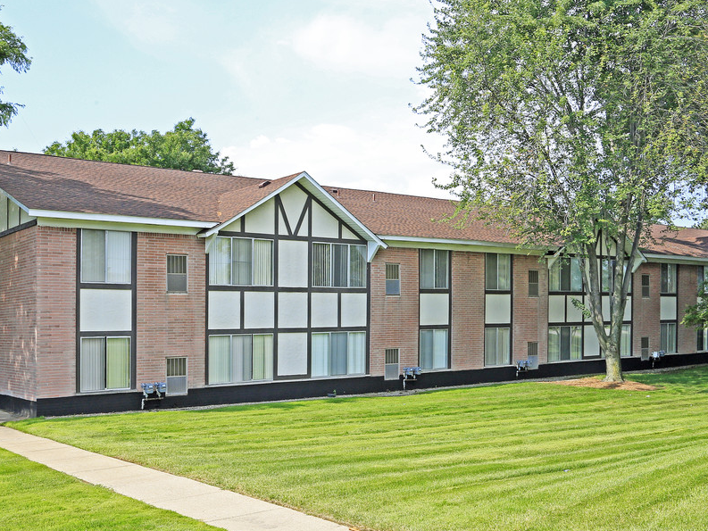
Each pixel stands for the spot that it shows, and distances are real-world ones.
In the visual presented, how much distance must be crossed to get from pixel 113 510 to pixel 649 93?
20.9 meters

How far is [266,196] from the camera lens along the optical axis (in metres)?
23.1

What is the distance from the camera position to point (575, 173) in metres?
24.3

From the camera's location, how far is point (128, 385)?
2121 centimetres

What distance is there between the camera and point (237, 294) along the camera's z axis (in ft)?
75.8

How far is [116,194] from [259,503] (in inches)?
578

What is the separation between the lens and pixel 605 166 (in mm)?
24755

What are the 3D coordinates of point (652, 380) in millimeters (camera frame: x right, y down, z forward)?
(11771, 4547, 29503)

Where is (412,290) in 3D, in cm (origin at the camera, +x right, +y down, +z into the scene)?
(206, 89, 2702)

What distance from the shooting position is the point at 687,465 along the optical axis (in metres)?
10.8

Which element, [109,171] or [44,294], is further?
[109,171]

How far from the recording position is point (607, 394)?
81.7 ft

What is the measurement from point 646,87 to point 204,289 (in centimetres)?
1543

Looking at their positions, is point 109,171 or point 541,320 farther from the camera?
point 541,320

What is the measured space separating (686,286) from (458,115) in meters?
17.9

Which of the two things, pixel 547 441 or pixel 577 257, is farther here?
pixel 577 257

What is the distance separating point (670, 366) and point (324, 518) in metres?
30.6

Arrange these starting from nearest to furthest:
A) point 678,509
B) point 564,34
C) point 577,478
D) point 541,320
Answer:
point 678,509
point 577,478
point 564,34
point 541,320

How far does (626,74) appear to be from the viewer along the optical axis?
2454 centimetres

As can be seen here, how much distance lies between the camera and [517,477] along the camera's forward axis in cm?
1105

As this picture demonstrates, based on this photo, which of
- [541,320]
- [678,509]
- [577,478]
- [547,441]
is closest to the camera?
[678,509]

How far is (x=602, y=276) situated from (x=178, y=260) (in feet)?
63.2

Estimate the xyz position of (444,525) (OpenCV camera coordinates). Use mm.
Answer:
(1029, 2967, 8633)
